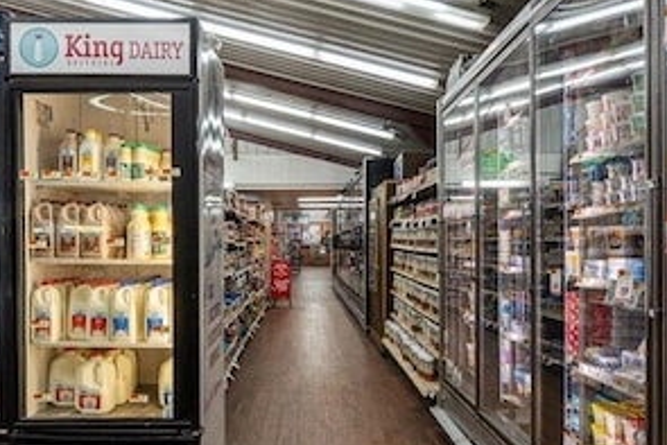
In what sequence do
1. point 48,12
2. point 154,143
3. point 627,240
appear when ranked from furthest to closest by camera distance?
1. point 48,12
2. point 154,143
3. point 627,240

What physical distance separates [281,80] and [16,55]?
8075 mm

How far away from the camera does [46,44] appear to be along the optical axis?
364 cm

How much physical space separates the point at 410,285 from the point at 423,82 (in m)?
2.80

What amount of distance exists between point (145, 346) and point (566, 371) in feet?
7.03

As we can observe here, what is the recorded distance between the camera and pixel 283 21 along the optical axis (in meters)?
8.39

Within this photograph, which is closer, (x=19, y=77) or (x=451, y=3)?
(x=19, y=77)

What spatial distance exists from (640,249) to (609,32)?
3.16 feet

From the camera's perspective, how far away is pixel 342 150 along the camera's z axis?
19232 mm

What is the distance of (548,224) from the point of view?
11.7 ft

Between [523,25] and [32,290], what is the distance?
9.30ft

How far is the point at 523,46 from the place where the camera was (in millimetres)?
3745

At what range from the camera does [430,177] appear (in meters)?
6.90

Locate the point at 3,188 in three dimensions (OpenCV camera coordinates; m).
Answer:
(-1.66, -0.17, 3.65)

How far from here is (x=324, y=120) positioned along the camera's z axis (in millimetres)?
15034

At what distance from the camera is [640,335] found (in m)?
2.82

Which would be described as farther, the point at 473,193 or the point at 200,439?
the point at 473,193

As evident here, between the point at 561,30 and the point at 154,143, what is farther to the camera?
the point at 154,143

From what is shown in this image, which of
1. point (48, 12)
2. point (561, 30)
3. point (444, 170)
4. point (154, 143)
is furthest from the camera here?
point (48, 12)

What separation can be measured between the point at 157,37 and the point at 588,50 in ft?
6.80

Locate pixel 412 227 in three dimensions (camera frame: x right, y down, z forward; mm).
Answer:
(892, 53, 8229)

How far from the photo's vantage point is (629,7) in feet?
9.19

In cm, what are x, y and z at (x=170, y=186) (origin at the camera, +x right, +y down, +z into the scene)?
(-84, -19, 376)
